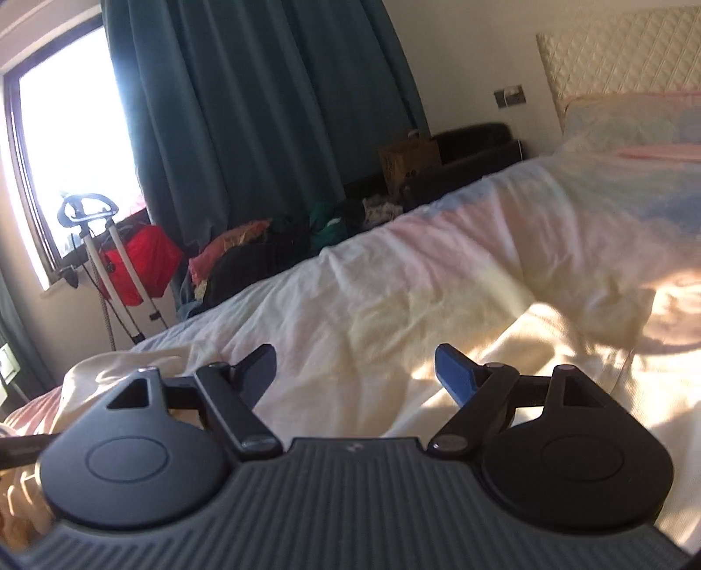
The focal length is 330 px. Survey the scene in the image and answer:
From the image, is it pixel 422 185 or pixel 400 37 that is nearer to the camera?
pixel 422 185

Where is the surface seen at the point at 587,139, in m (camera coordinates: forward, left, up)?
(0.716, -0.667, 0.389)

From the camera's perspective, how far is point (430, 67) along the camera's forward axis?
5.257ft

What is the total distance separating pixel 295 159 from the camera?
1.61 metres

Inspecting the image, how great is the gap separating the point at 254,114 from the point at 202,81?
0.34 m

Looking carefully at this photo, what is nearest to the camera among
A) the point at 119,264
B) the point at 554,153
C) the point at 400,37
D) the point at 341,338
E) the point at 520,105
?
the point at 341,338

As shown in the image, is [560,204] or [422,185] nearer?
[560,204]

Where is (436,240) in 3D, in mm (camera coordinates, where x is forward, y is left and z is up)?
(509, -125, 53)

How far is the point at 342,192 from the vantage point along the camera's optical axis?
1.73 meters

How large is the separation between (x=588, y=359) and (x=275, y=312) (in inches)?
16.03

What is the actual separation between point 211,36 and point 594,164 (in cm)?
178.3

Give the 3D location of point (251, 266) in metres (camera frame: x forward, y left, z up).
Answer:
(1.051, 0.351, 0.024)

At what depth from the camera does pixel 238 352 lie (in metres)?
0.41

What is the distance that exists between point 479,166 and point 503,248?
0.94 m

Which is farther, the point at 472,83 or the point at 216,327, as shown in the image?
the point at 472,83

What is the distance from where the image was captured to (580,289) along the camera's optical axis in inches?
11.86

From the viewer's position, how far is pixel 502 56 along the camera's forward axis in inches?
45.49

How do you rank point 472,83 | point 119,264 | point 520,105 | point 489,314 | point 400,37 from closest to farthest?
point 489,314 → point 119,264 → point 520,105 → point 472,83 → point 400,37

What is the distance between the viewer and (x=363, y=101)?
67.28 inches

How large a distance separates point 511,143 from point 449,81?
1.910 feet

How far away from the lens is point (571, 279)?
320 mm

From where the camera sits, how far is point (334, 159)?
168.0cm

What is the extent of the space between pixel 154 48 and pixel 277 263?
4.469 feet
